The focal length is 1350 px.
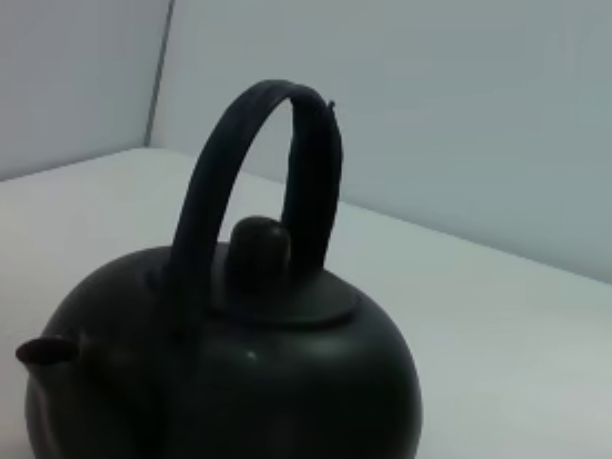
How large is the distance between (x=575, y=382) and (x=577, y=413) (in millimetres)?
41

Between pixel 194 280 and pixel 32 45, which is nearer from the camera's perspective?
pixel 194 280

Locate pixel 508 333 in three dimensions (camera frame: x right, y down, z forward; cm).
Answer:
(11.1, 5.7, 73.4)

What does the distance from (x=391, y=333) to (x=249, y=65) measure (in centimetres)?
51.9

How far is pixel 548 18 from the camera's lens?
86.4 cm

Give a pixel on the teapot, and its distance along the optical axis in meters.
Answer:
[231,411], 0.412 meters

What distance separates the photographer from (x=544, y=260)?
0.893 meters

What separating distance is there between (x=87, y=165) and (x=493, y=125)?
27.0 cm

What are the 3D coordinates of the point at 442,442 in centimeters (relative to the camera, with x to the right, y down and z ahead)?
(5.8, 9.1, 57.9)

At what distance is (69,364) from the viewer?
0.365m

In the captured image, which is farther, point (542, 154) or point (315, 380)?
point (542, 154)

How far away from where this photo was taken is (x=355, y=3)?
911 millimetres

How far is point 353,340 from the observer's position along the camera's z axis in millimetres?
439

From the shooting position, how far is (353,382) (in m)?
0.431

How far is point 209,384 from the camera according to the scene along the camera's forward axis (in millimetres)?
412

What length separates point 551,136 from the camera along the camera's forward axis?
878 millimetres

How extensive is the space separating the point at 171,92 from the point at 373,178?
16.4 cm

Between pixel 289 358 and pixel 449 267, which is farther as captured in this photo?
pixel 449 267
